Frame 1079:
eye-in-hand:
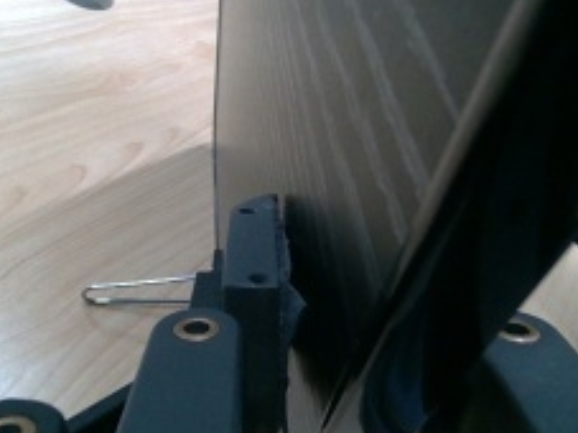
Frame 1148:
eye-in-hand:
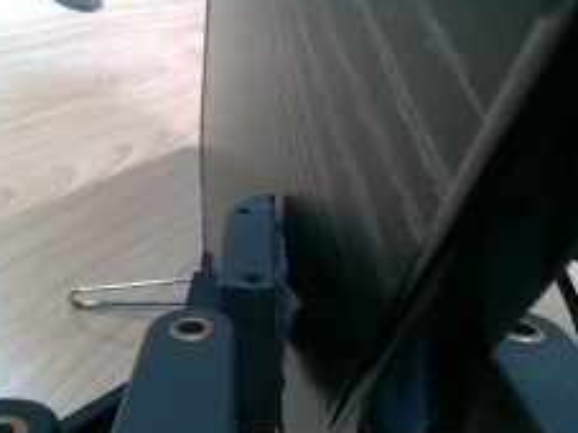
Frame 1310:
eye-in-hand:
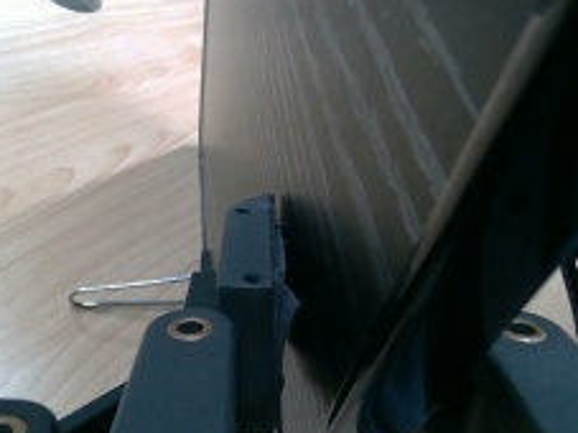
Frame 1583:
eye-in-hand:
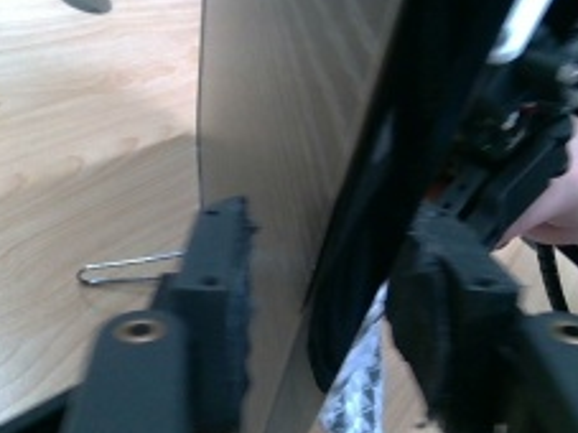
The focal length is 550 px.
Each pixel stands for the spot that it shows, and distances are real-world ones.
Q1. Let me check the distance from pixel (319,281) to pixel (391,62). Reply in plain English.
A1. Roughly 3.3 centimetres.

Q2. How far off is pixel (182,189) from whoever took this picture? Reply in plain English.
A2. Pixel (182,189) sits about 38.4 centimetres away.

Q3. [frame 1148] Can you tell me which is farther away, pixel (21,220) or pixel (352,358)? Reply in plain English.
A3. Pixel (21,220).

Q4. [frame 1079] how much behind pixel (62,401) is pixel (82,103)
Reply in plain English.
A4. 13.4 centimetres farther.

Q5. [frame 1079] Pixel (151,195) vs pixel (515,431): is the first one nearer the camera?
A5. No.

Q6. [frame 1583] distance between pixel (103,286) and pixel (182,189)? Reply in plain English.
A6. 10.4 centimetres

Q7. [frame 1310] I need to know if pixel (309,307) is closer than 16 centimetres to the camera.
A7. Yes.

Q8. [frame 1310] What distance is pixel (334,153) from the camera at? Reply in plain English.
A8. I'd say 8.1 centimetres.

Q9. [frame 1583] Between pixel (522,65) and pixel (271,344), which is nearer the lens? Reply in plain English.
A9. Pixel (271,344).

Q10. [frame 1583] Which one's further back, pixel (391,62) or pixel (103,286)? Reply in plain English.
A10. Farther: pixel (103,286)

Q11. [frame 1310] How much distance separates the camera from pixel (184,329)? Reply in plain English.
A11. That's 7.8 centimetres.

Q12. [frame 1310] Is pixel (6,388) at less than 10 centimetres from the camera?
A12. No.

